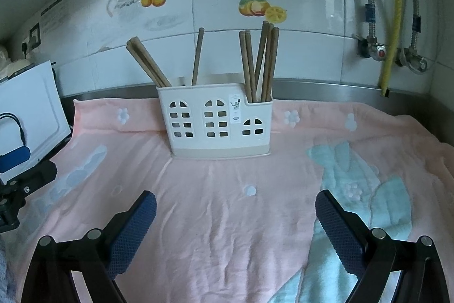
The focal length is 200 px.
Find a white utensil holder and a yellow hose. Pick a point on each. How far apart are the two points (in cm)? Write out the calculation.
White utensil holder: pixel (212, 121), depth ≈ 33.6 cm
Yellow hose: pixel (389, 55), depth ≈ 33.7 cm
Offset across the image ≈ 43.6 cm
Depth offset = 33.7 - 33.6 = 0.1 cm
Straight-line distance = sqrt(offset across the image^2 + depth offset^2) = sqrt(43.6^2 + 0.1^2) = 43.6 cm
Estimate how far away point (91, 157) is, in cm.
38.6
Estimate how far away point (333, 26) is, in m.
0.35
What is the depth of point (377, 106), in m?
0.39
